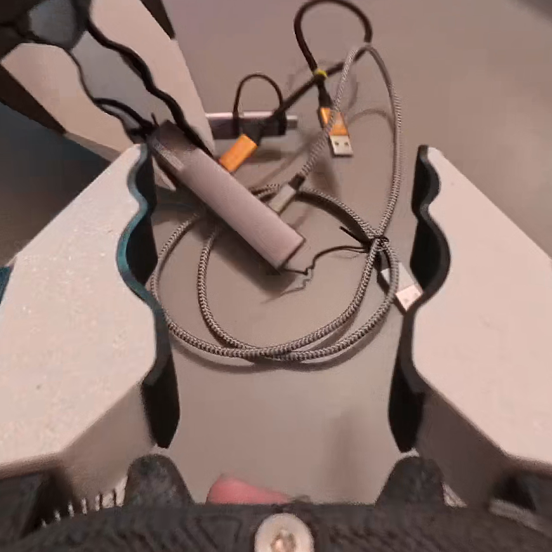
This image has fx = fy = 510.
Q1. How far are the spot at (176,419) and the spot at (88,551) from each other? Use inches. Answer in a sentence.
A1. The segment joining the spot at (176,419) and the spot at (88,551) has a length of 1.3 inches.

Q2. Distance of the spot at (341,158) from the lens? Use inches. Answer in a sentence.
A2. Relative to the camera, the spot at (341,158) sits at a depth of 12.0 inches.

Q3. How far apart, point to point, are the spot at (504,179) and the spot at (341,158)? Use inches. Answer in a sentence.
A3. The distance from the spot at (504,179) to the spot at (341,158) is 3.8 inches.

Q4. The spot at (176,419) farther than the spot at (88,551) by? Use inches. Answer in a sentence.
A4. The depth of the spot at (176,419) minus the depth of the spot at (88,551) comes out to 1.3 inches.

